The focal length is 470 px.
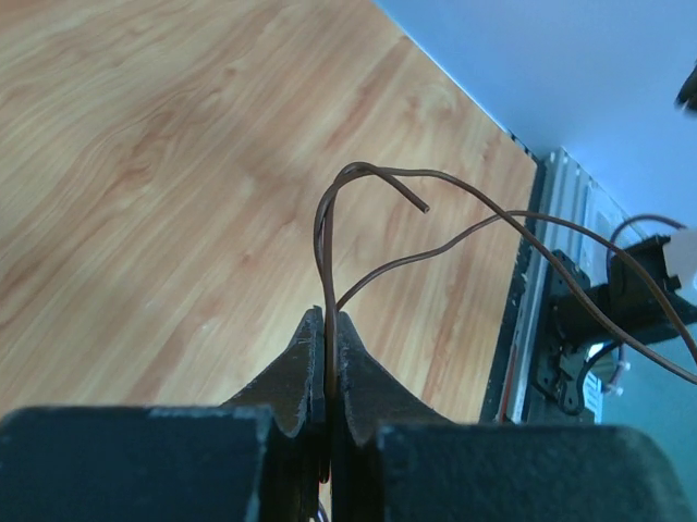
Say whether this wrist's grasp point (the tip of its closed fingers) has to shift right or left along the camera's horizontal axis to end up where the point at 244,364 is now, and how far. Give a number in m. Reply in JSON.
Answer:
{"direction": "left", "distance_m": 0.068}

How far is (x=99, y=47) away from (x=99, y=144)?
0.288 ft

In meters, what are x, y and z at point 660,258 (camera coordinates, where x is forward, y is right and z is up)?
(0.446, 0.291, 0.002)

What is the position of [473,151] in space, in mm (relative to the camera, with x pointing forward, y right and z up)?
(599, 156, 138)

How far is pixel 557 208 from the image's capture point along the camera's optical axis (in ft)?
2.166

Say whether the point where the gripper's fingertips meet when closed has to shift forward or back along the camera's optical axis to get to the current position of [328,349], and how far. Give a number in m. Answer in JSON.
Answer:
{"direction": "back", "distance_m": 0.041}

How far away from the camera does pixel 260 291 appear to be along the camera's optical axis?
0.361 metres

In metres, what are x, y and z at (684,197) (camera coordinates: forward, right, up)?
(0.727, 0.509, 0.097)

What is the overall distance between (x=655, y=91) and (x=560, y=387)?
42.2 cm

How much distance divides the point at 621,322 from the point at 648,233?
389 millimetres

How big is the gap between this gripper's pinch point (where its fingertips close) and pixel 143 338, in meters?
0.200

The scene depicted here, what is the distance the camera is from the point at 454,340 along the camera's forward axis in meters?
0.459

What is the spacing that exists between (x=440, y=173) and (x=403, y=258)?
0.124m

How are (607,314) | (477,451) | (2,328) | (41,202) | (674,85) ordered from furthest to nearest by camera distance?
(674,85), (607,314), (41,202), (2,328), (477,451)

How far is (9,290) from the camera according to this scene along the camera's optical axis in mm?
267

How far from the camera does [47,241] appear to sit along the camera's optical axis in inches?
11.35

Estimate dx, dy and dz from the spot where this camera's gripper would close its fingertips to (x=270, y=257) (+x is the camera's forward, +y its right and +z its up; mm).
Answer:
(227, -56, 22)

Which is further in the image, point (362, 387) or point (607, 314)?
point (607, 314)

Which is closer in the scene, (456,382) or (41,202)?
(41,202)

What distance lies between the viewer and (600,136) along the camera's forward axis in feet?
2.306

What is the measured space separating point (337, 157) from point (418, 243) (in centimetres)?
11.9

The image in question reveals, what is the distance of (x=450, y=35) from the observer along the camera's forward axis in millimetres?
660

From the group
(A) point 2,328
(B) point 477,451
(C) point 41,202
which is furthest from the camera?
(C) point 41,202

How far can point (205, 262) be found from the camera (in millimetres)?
343

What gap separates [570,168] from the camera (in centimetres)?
72.7

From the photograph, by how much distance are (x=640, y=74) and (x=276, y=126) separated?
0.504 m

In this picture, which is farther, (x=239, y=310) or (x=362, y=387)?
(x=239, y=310)
